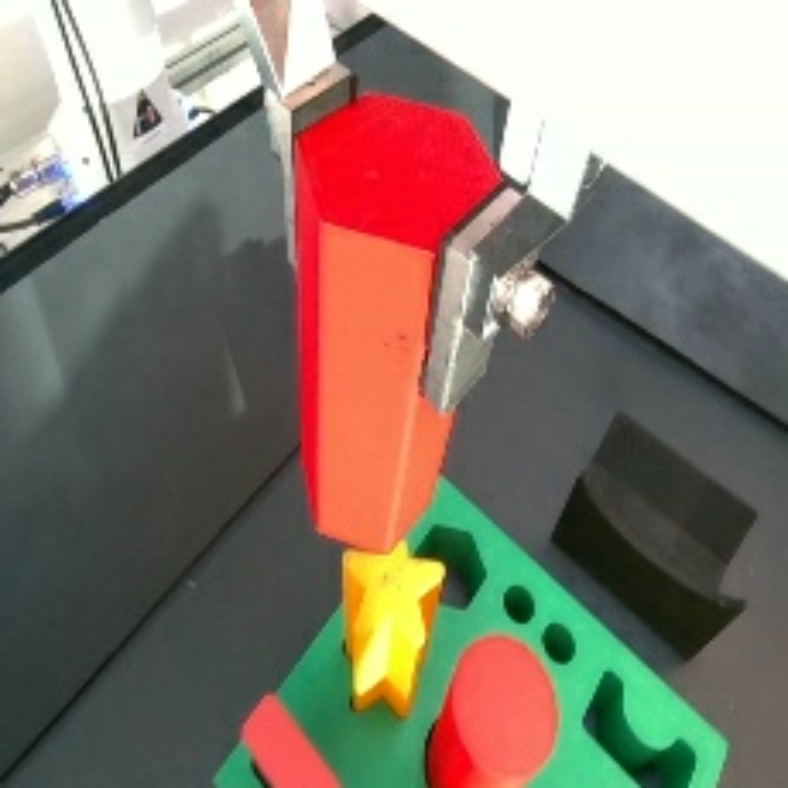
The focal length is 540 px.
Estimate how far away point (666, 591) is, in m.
0.389
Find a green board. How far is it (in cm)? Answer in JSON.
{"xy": [632, 765], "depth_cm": 36.1}
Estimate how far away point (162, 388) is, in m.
0.429
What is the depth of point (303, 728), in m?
0.341
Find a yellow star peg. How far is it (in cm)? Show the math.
Location: (392, 601)
Edge pixels: (347, 630), (429, 630)
Span in pixels = 429 - 347 = 82 px
Real span ≈ 4.1 cm
Depth = focal length * real span / span in pixels = 540 * 4.1 / 82 = 27.0 cm
